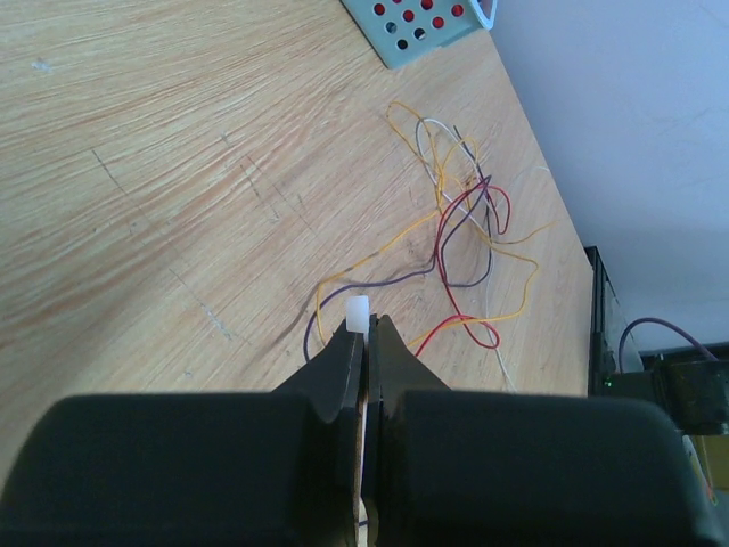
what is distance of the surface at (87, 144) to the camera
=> approximately 15.8 centimeters
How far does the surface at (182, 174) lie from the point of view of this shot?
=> approximately 18.5 centimeters
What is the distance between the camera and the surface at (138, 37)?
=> approximately 18.3 centimeters
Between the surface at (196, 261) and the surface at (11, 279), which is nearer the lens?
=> the surface at (11, 279)
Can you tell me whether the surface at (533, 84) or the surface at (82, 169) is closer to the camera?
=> the surface at (82, 169)
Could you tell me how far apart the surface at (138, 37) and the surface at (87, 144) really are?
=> approximately 5.8 centimeters
